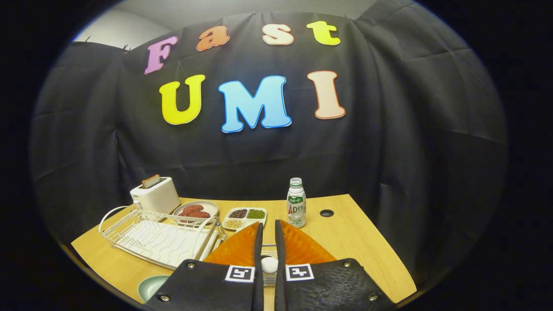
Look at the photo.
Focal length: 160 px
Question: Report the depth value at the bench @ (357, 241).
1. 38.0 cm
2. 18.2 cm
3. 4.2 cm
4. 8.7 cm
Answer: 1. 38.0 cm

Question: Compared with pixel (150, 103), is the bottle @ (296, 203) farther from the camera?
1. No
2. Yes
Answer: 1. No

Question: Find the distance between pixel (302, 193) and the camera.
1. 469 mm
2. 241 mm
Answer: 1. 469 mm

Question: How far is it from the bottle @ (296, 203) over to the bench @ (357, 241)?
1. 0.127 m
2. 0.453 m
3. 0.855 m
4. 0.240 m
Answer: 4. 0.240 m

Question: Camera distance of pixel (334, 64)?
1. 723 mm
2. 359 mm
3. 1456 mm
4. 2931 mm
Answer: 1. 723 mm

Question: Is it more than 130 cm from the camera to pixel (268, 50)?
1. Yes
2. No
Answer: 2. No

